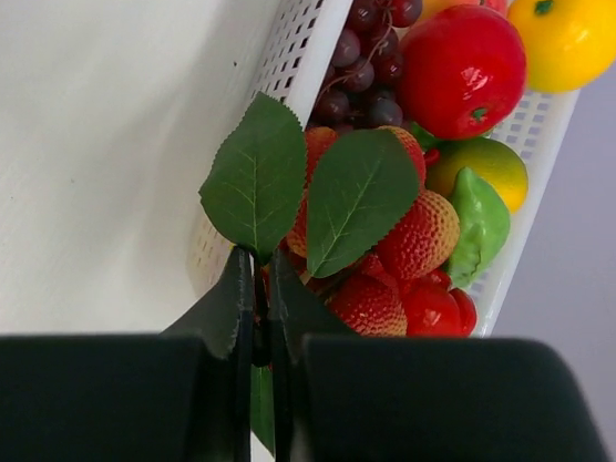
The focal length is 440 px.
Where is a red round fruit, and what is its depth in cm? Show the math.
Position in the image: (462, 69)
Edges: (461, 4), (461, 139)
Apparent span = 139 − 4 = 135 px
Real span ≈ 7.8 cm
Depth = focal length × real span / apparent span = 440 × 7.8 / 135 = 25.4 cm
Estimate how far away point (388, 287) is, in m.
0.193
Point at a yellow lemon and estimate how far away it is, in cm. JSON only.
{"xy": [567, 30], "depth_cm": 28.4}
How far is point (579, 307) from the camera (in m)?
0.422
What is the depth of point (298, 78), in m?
0.178
